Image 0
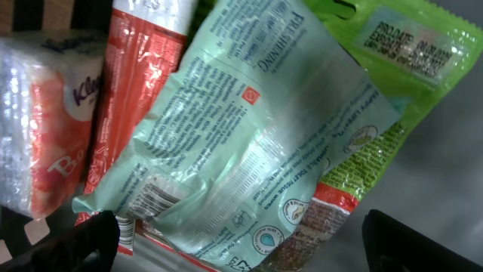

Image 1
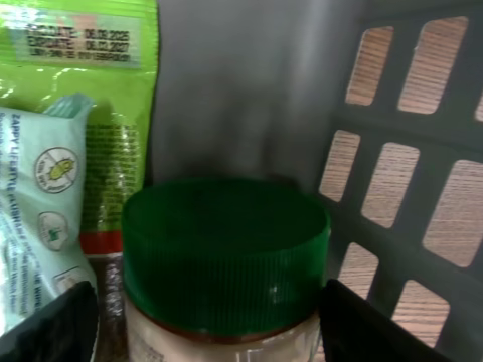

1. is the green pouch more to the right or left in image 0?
right
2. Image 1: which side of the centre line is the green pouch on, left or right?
left
